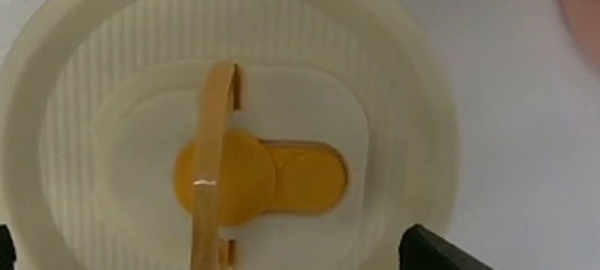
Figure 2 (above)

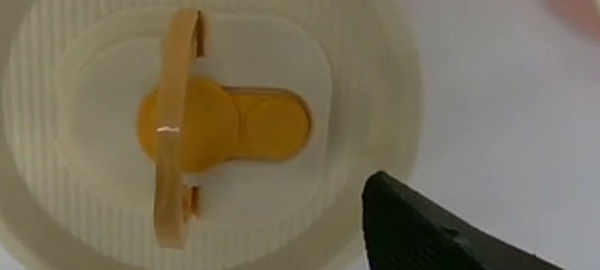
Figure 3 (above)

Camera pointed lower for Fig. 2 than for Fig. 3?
no
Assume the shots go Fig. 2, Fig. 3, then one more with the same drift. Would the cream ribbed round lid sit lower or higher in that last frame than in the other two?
higher
